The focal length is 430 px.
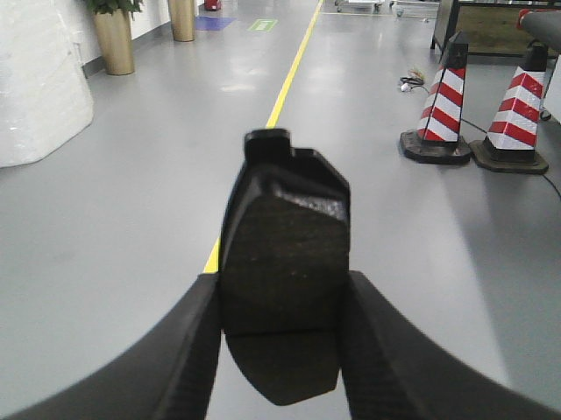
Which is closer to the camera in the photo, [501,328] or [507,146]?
[501,328]

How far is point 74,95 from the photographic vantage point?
8.670ft

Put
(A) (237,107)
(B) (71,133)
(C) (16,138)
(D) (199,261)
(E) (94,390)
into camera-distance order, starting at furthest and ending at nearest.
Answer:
(A) (237,107)
(B) (71,133)
(C) (16,138)
(D) (199,261)
(E) (94,390)

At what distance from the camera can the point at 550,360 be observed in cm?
131.8

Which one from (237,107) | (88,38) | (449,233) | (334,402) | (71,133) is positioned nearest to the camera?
(334,402)

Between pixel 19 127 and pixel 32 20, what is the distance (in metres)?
0.559

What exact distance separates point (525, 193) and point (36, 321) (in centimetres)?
217.8

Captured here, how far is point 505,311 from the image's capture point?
1486 mm

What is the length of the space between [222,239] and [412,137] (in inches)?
102.41

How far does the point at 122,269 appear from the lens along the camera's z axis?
164.5cm

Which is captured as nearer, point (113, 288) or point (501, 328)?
point (501, 328)

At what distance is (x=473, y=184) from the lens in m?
2.222

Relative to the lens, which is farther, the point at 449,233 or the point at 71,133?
the point at 71,133

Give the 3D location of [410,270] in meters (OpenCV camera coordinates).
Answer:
(0.502, 0.291, 1.661)

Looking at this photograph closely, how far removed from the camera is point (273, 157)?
0.123 m

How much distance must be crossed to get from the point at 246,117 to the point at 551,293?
204.0 cm

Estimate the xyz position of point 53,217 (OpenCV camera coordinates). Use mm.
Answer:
(-1005, 100, 1942)

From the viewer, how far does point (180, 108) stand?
3118 mm

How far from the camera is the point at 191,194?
2.095m

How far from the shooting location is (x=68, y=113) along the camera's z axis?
259.1 cm

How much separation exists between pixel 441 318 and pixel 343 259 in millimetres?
1493

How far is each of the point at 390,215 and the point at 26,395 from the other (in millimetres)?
1511

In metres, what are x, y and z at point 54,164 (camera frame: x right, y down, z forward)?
(-1.223, -0.164, 2.371)
